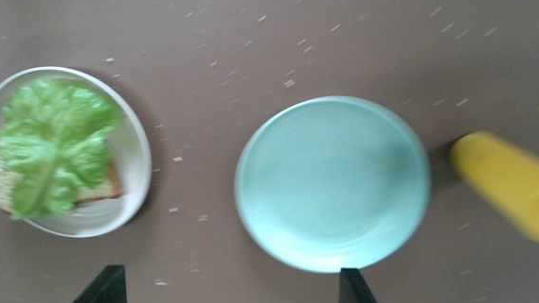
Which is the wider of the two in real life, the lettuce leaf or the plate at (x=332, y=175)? The plate.
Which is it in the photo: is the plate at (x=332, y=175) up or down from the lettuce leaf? Down.
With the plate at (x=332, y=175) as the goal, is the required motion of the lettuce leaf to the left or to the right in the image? Right.
